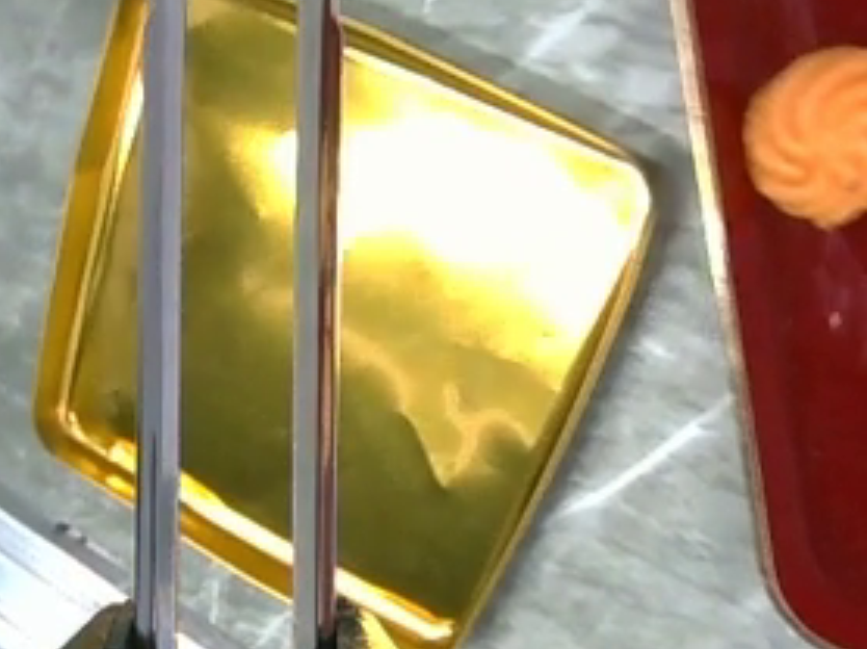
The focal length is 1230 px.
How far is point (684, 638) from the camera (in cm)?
36.2
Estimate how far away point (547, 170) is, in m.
0.334
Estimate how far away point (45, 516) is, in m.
0.473
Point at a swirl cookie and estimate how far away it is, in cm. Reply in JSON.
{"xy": [840, 129], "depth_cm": 28.6}
